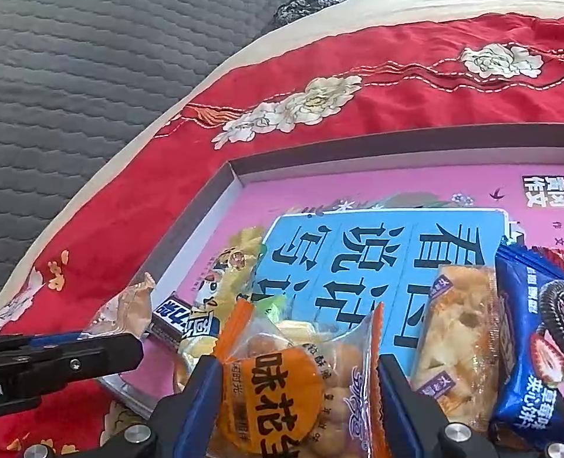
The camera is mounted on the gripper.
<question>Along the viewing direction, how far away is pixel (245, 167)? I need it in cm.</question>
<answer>33.2 centimeters.</answer>
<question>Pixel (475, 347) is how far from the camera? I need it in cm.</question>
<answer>11.0 centimeters.</answer>
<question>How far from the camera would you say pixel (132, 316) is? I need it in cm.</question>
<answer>17.1 centimeters.</answer>
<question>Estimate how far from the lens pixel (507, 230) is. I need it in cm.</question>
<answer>17.5 centimeters.</answer>
